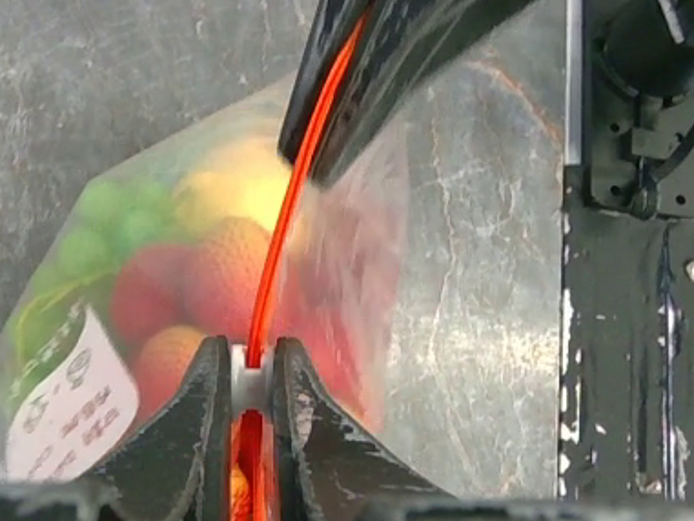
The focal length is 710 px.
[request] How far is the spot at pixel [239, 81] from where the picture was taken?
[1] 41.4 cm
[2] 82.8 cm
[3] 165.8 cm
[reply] 1
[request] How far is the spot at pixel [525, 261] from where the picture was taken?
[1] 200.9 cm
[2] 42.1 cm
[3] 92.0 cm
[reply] 2
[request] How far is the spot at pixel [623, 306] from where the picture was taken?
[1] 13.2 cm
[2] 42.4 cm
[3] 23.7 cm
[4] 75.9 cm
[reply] 2
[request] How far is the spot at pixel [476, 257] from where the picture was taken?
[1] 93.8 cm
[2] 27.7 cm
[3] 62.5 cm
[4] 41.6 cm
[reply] 4
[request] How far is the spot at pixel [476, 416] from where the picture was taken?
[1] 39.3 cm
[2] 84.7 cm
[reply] 1
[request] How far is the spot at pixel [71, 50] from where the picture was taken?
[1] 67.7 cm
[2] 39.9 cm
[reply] 2
